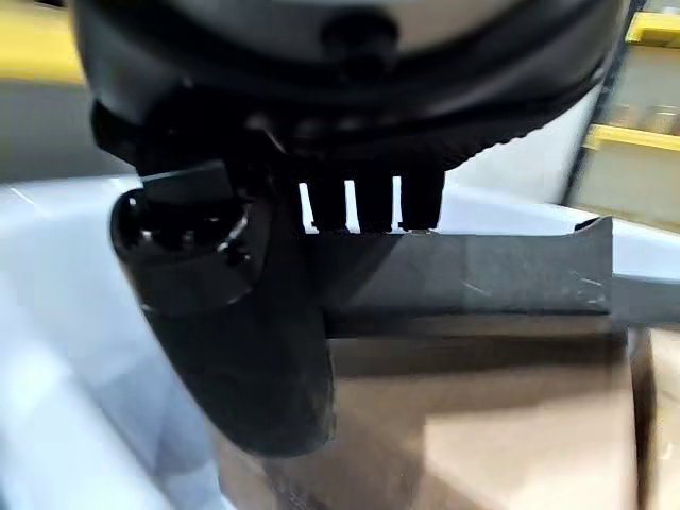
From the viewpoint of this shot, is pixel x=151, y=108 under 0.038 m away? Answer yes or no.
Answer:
no
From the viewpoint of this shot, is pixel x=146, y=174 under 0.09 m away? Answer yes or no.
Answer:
yes
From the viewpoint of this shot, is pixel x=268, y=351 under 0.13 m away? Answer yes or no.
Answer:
yes
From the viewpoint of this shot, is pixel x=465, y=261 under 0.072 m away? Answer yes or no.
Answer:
no
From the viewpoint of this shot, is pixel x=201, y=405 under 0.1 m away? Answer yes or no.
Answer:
yes
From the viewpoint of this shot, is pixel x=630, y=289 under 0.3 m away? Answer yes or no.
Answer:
yes
